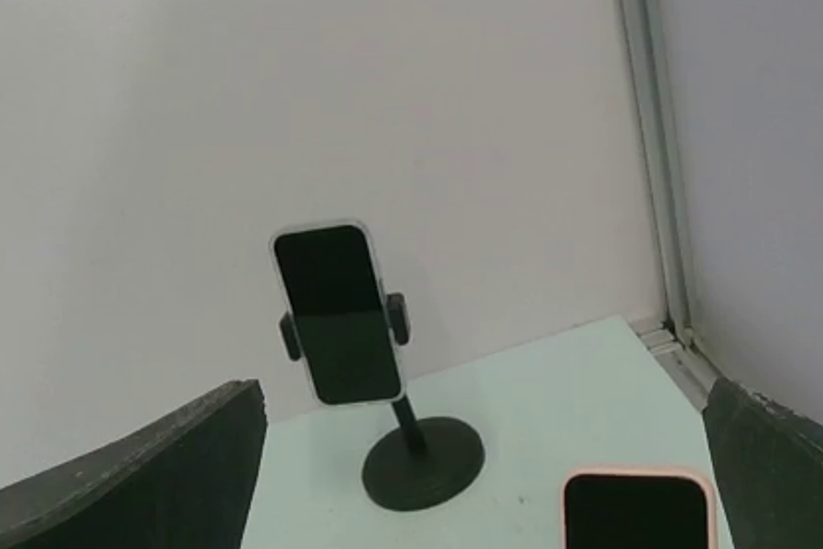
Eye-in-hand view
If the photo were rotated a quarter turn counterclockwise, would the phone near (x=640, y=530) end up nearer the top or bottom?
top
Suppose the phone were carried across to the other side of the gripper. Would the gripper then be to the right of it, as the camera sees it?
yes
